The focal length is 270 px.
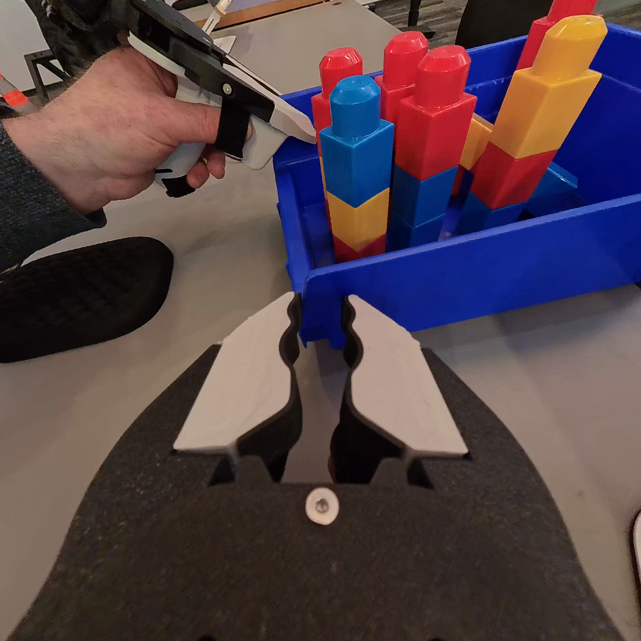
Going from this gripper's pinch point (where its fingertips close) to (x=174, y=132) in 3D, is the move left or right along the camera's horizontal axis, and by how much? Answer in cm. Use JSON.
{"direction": "left", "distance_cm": 10.8}

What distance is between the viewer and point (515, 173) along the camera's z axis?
0.186 meters

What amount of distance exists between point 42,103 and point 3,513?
12.662 feet

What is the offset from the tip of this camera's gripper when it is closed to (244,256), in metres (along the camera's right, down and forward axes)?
(-0.081, -0.056, 0.141)

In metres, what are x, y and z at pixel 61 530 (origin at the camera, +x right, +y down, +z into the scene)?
(-0.163, 0.132, 0.169)

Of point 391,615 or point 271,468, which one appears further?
point 271,468

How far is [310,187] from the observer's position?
0.962 ft

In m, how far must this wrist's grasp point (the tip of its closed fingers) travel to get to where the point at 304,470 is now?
0.109

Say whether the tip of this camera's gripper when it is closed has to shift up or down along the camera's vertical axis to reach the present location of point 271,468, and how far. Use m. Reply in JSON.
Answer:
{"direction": "down", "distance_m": 0.105}

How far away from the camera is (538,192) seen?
0.752 feet

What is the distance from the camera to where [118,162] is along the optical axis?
198 millimetres

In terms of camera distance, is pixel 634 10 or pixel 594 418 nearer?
pixel 594 418

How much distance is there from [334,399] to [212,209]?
28.6 centimetres

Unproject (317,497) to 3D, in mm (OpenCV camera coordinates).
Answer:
(-1, 34, 51)

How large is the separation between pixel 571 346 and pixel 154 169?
0.352 metres

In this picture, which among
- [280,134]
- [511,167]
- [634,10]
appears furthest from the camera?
[634,10]

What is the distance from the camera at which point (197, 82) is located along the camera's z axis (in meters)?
0.182

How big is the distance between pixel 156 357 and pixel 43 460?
9.9 centimetres

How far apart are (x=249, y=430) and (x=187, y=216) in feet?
1.142

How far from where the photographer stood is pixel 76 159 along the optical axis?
7.44 inches

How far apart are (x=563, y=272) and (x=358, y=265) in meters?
0.134

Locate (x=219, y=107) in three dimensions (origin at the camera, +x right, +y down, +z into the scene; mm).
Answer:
(-77, -163, 206)

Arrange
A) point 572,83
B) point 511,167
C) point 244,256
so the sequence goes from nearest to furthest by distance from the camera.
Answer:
point 572,83
point 511,167
point 244,256

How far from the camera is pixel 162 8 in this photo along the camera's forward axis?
180 mm

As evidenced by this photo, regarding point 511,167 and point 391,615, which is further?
point 511,167

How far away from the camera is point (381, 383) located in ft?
0.260

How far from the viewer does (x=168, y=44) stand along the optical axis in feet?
0.589
